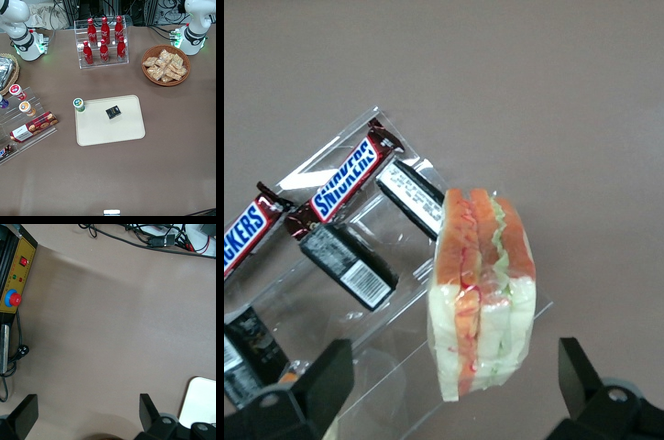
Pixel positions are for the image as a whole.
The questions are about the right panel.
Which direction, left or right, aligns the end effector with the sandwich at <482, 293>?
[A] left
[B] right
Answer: [B]
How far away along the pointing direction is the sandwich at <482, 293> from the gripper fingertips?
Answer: 0.011 m.
